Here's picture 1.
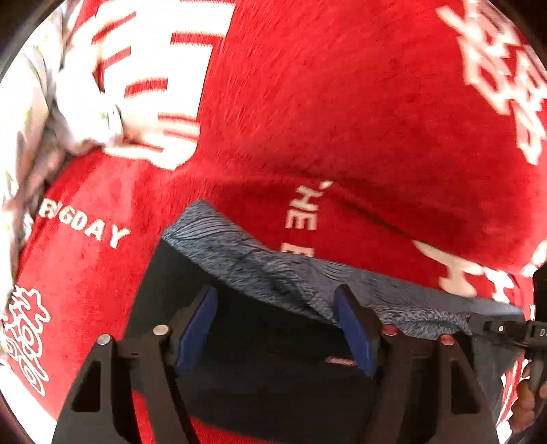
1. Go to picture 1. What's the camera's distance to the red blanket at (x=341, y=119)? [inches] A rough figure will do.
The red blanket at (x=341, y=119) sits about 6 in away.
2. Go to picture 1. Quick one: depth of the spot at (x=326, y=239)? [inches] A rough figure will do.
Somewhere near 8 in.
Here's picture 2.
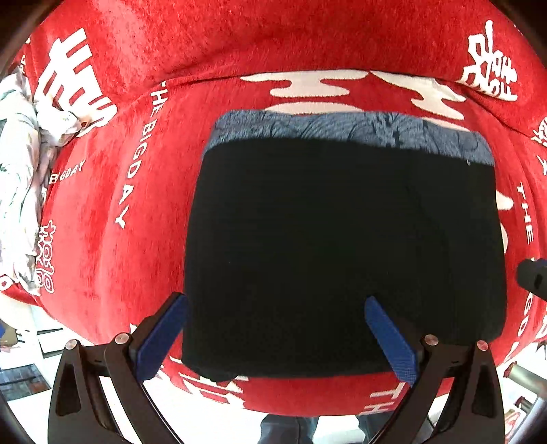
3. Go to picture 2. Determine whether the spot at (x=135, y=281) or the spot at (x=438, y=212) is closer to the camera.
The spot at (x=438, y=212).
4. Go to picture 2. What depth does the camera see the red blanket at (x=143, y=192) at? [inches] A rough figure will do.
Its depth is about 9 in.
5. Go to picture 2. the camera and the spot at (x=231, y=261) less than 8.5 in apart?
Yes
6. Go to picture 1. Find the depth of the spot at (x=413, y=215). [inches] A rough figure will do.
The depth is 8 in.
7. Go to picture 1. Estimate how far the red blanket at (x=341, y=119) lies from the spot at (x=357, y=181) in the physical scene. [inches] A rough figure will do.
Straight line: 3 in.
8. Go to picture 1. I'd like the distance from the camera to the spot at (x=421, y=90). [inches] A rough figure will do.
Maybe 4 in.
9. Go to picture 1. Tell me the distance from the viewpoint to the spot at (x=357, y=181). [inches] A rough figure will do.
I'd estimate 8 in.
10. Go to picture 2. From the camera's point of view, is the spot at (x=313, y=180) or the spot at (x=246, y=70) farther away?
The spot at (x=246, y=70) is farther.
